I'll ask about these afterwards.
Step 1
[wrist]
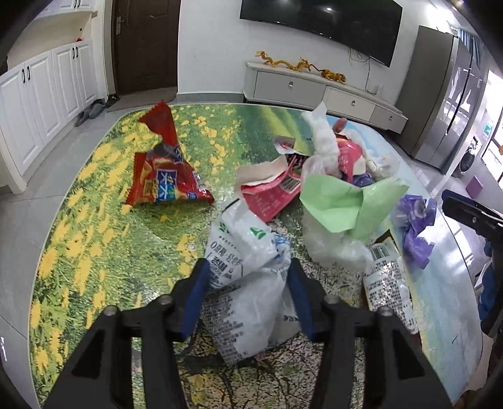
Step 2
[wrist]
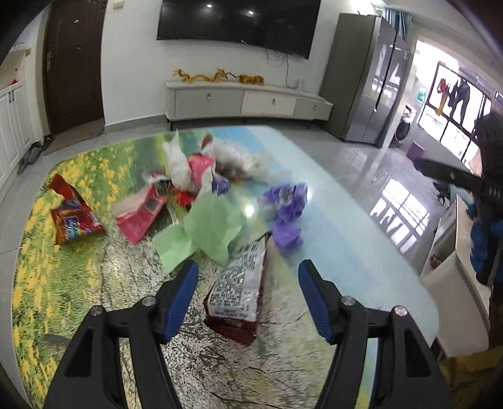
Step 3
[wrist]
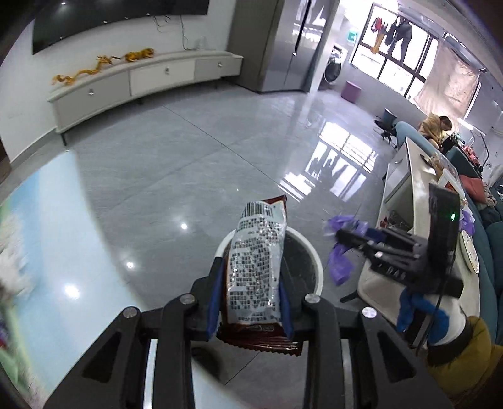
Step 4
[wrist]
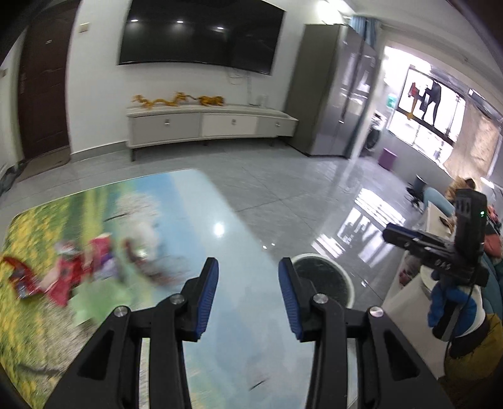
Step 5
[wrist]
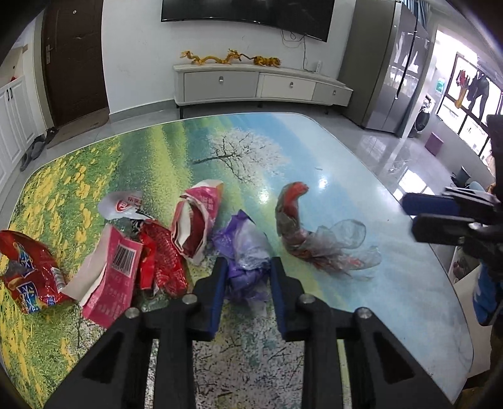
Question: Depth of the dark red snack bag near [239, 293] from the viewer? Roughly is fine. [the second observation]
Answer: 0.14m.

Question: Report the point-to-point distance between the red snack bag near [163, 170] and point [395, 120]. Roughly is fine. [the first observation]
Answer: 2.37m.

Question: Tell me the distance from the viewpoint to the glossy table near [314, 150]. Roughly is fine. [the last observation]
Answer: 0.26m.

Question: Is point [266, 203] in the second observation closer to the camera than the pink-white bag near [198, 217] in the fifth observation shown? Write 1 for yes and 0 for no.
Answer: 0

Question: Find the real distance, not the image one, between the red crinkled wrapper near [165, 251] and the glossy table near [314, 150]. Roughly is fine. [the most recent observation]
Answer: 0.24m.

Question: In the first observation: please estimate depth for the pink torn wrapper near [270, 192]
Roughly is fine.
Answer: 0.16m.

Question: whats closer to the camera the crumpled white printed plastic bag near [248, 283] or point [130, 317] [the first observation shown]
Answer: Point [130, 317].

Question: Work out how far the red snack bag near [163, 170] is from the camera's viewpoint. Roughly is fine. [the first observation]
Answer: 0.14m.

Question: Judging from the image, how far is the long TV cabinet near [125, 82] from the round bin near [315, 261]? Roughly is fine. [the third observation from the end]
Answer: 1.61m.

